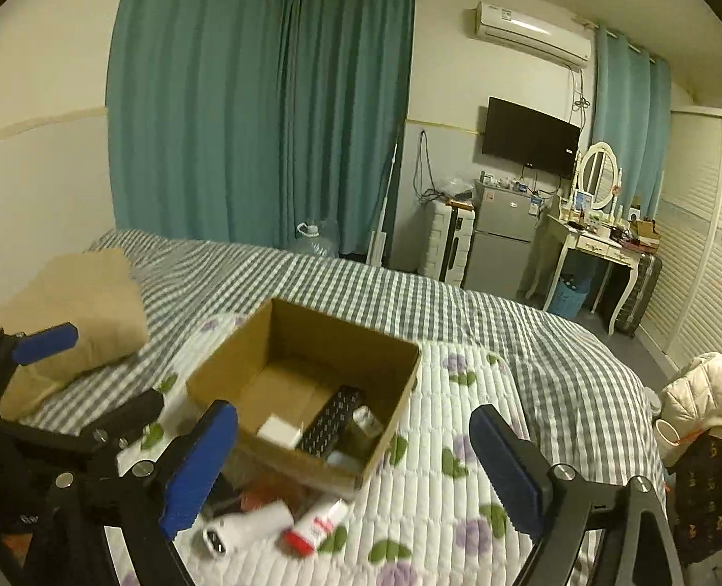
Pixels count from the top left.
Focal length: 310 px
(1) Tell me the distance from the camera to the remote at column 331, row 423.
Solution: 15.0 in
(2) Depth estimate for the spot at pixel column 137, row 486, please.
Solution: 2.2 in
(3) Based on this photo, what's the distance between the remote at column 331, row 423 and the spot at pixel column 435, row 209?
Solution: 67.4 in
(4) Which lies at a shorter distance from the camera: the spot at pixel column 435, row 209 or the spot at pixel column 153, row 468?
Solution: the spot at pixel column 153, row 468
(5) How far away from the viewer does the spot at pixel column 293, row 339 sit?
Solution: 18.4 in
